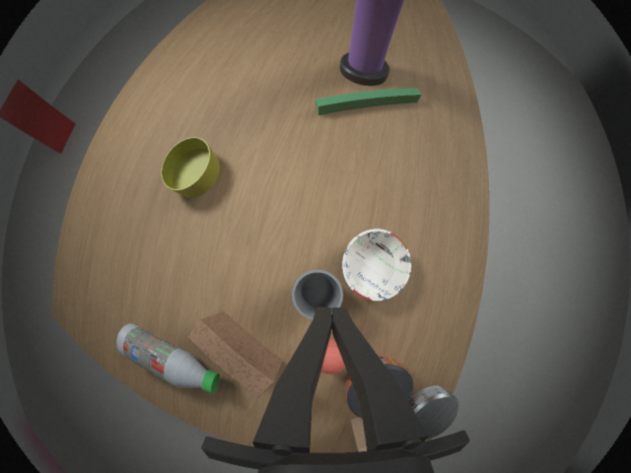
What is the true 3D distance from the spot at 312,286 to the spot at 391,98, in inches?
12.1 inches
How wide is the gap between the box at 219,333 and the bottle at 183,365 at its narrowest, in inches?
1.5 inches
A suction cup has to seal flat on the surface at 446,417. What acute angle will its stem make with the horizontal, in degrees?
90 deg
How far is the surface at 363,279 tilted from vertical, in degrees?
89 deg
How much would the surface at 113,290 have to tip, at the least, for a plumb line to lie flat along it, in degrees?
90 deg
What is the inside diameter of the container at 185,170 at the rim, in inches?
3.1 inches
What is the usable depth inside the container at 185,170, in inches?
1.2 inches
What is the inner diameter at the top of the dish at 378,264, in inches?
3.0 inches
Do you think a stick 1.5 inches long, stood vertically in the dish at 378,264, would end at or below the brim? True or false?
false
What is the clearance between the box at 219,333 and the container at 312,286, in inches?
2.9 inches
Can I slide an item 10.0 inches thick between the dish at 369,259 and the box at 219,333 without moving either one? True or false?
false
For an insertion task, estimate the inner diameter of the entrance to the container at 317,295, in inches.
1.8 inches
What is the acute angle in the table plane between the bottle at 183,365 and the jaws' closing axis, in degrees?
10 deg
